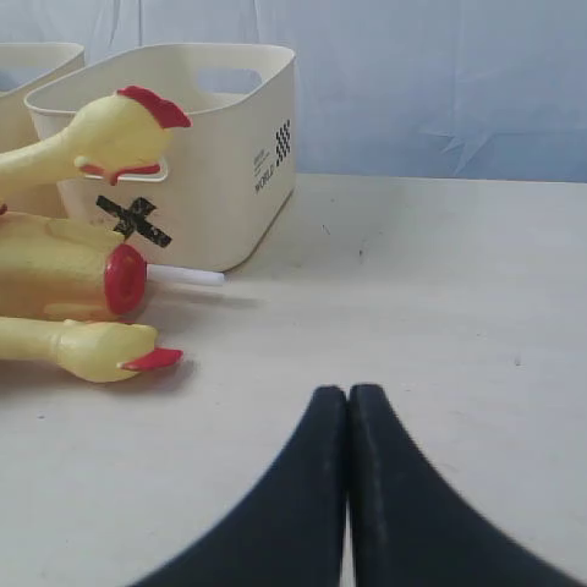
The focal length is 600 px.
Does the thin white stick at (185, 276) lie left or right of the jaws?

left

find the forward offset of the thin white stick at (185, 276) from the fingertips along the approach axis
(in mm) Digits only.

365

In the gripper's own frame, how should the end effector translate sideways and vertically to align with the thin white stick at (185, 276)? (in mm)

left: 130 and down: 109

